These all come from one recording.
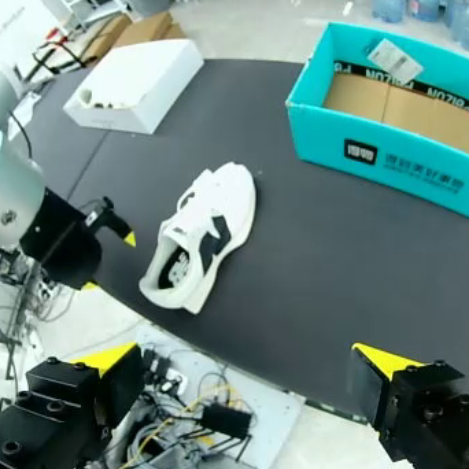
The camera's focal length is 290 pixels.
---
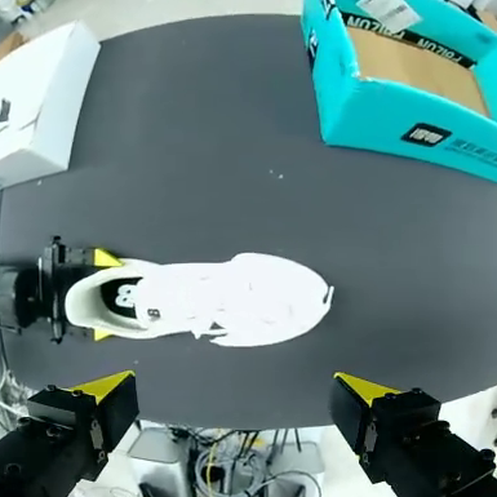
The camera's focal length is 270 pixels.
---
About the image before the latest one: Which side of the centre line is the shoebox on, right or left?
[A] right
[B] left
[B]
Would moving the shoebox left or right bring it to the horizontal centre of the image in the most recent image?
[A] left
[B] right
[A]
